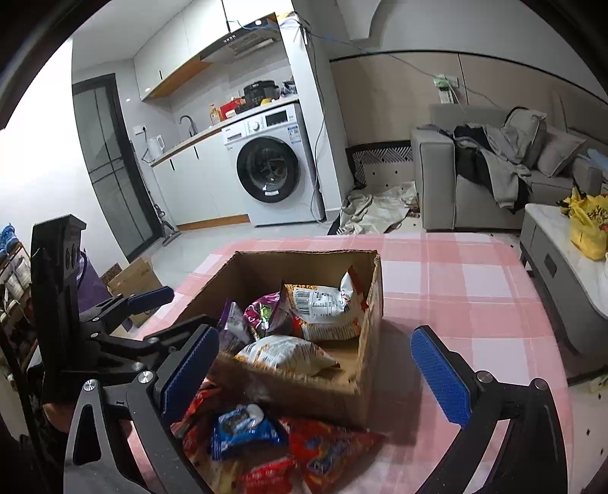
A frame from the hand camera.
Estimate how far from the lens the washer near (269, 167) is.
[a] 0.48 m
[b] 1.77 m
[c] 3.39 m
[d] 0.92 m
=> b
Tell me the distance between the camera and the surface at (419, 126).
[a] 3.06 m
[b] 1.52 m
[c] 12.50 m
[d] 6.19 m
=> b
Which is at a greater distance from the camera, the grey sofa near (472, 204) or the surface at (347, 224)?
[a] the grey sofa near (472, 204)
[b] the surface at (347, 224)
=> b
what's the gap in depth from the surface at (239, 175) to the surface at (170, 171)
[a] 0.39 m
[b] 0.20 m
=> a
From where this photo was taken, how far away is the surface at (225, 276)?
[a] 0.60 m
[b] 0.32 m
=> b
